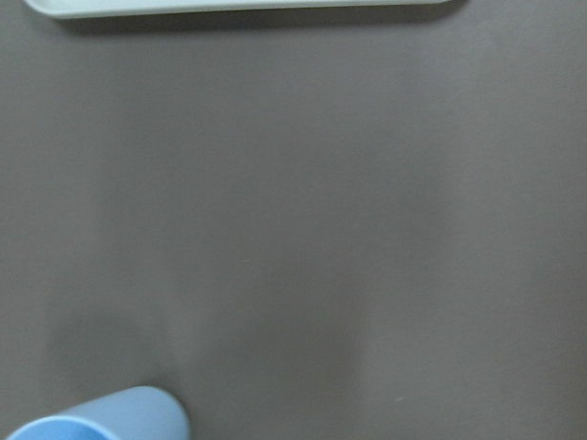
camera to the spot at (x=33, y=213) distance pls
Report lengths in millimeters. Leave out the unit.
294

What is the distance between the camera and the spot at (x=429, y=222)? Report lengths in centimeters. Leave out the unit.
26.6

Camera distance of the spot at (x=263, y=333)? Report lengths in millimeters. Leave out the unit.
271

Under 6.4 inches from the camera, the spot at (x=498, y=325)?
no

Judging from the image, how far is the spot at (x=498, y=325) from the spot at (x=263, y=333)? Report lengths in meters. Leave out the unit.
0.138

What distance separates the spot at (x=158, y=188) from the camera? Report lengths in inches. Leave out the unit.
11.2

